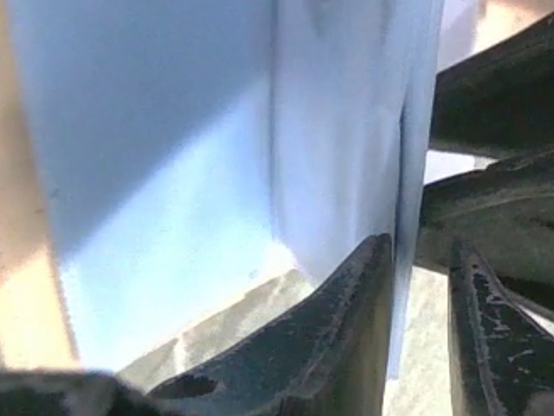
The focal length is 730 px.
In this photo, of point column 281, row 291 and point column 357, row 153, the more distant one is point column 281, row 291.
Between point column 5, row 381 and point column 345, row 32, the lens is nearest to point column 5, row 381.
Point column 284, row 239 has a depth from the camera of 20.0cm.
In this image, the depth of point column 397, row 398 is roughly 28.2cm.
